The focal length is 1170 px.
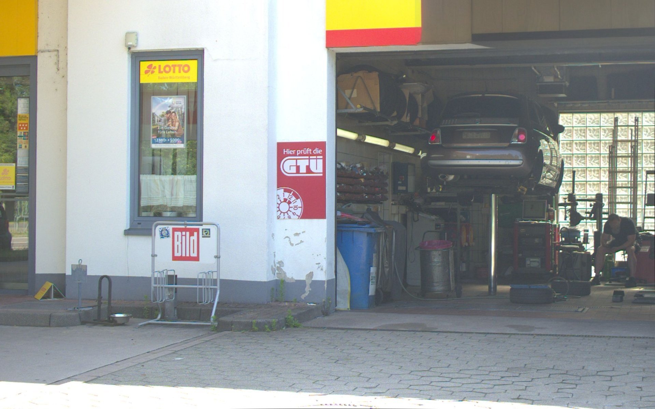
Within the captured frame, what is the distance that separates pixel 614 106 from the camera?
836 inches

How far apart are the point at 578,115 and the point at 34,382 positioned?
14706mm

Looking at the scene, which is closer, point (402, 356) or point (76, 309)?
point (402, 356)

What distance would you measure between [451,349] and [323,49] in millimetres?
4400

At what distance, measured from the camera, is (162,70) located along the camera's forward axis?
14.0 meters

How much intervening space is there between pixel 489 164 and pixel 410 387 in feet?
23.1

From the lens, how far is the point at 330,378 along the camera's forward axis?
9.22 metres

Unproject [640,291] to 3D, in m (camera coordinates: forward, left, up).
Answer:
(17.92, -4.83, -1.39)

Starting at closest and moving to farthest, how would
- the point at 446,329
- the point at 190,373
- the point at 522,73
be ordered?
the point at 190,373, the point at 446,329, the point at 522,73

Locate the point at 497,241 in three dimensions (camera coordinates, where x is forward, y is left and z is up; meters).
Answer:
(21.80, -3.22, -0.76)

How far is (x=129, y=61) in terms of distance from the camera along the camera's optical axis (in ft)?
46.2

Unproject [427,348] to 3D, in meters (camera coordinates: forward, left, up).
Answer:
(10.79, -0.94, -1.36)

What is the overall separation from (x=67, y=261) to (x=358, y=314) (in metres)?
3.74

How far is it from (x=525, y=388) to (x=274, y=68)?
5.86 meters

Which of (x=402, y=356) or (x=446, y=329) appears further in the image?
(x=446, y=329)

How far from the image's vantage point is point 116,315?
13.5 metres

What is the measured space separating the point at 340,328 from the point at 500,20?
12.6 ft

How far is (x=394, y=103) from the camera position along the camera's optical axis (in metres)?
15.1

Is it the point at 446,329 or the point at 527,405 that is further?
the point at 446,329

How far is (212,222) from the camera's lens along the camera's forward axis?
13.7 metres

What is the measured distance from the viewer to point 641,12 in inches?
497

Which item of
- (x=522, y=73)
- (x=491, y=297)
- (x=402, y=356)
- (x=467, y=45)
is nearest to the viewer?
(x=402, y=356)

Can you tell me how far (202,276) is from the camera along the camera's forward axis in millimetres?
13776
